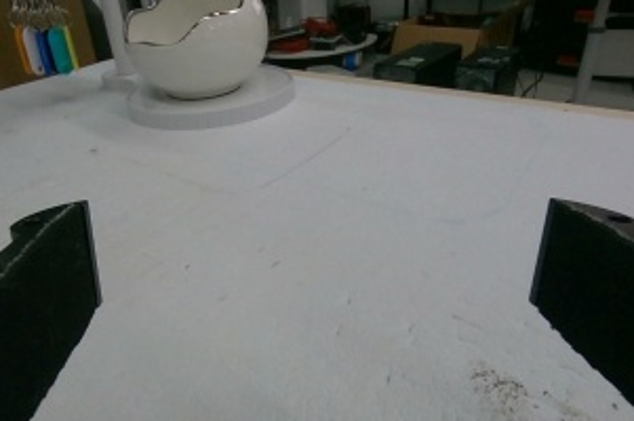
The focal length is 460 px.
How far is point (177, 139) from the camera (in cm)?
38.0
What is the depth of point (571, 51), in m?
2.341
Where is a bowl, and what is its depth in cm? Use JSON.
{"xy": [194, 36], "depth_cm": 37.5}
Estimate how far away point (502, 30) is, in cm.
237.7
